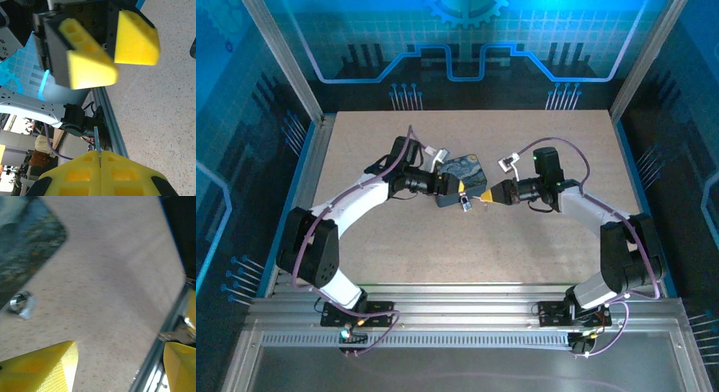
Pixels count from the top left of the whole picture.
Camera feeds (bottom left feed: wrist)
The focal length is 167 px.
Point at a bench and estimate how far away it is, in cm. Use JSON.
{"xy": [109, 272], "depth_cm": 34.3}
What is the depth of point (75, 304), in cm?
27.1
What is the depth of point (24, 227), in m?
0.15
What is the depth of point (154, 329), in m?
0.44
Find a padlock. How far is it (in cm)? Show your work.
Pixel: (20, 304)
Endpoints: (17, 314), (28, 291)
Size in the image = sqrt((28 - 17)^2 + (314 - 291)^2) = 25 px
Real size: about 2.8 cm
Distance from the camera = focal length * real size / size in the image = 167 * 2.8 / 25 = 18.7 cm
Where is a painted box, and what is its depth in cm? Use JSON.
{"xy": [7, 243], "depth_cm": 14.2}
